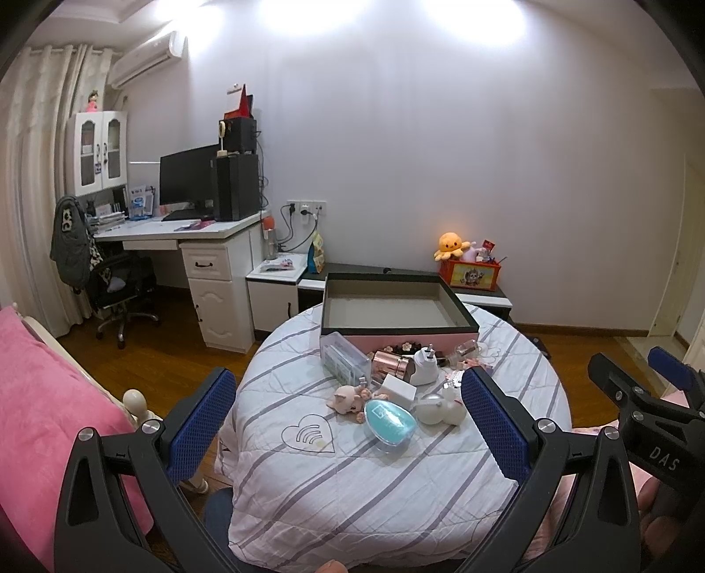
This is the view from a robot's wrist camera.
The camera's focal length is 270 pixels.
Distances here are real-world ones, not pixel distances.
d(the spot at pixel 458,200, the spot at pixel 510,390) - 1.4m
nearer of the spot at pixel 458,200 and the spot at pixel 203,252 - the spot at pixel 203,252
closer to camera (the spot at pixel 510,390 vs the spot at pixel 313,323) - the spot at pixel 510,390
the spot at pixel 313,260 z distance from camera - 1.5m
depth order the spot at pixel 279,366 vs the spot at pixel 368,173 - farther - the spot at pixel 368,173
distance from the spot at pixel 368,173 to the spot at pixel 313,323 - 1.2m
